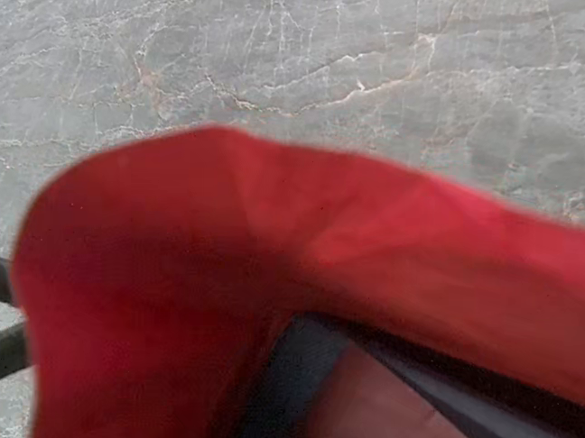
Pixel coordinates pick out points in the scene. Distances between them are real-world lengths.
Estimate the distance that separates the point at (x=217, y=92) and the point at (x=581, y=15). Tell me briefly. Straight-line distance, the point at (x=217, y=92) to the point at (x=581, y=15): 19.8cm.
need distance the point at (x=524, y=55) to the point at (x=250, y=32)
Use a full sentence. distance from the point at (x=524, y=55) to the point at (x=250, y=32) is roughly 16.5cm
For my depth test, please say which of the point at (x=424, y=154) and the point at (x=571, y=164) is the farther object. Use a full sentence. Of the pair the point at (x=424, y=154) and the point at (x=571, y=164), the one farther out is the point at (x=424, y=154).
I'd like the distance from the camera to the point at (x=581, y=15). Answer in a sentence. The distance between the camera and the point at (x=581, y=15) comes out to 27.6cm.
